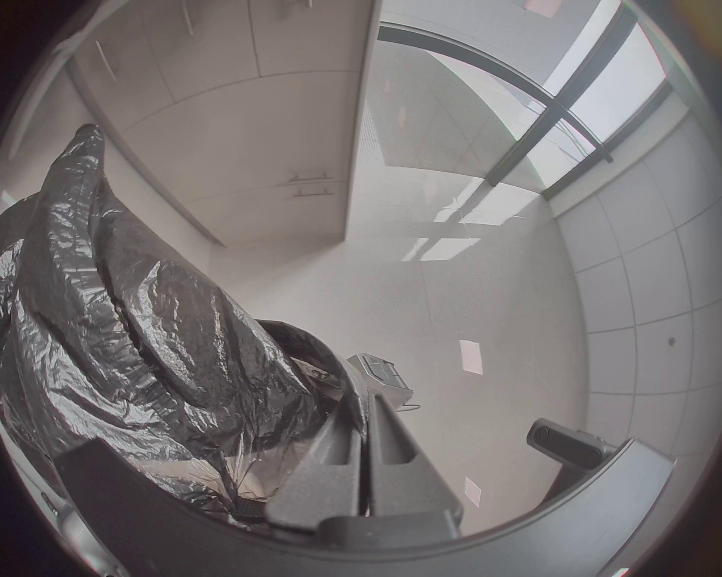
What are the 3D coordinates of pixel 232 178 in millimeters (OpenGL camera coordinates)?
(-426, 368, -524)

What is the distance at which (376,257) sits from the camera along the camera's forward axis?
1.04 meters

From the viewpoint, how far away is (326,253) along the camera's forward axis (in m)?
1.01

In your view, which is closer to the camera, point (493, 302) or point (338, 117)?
point (338, 117)

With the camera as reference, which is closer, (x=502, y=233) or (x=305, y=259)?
(x=305, y=259)

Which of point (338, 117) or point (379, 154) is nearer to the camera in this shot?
point (338, 117)

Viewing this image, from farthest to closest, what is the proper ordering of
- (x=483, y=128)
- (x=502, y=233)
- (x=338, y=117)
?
(x=502, y=233)
(x=483, y=128)
(x=338, y=117)

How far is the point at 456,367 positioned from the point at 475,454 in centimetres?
59.6

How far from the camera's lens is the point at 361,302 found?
0.97 metres

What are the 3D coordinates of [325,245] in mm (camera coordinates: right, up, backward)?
(-185, 232, -1023)

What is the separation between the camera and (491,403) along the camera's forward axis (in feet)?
2.97

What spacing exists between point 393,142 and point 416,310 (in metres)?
1.02

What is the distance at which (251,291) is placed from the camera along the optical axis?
3.023ft

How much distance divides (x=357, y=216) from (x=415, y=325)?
2.240 ft

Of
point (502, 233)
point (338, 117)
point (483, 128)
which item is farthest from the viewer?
point (502, 233)

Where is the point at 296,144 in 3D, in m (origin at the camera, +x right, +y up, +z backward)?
(-0.182, 0.412, -0.461)

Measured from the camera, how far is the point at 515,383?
947mm

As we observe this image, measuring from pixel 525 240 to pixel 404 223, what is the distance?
104.0cm

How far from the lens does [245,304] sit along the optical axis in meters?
0.90

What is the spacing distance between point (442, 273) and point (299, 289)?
30.70 inches

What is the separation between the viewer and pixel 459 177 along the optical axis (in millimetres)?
1290

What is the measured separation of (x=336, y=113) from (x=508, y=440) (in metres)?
1.80

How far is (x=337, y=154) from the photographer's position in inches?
20.47
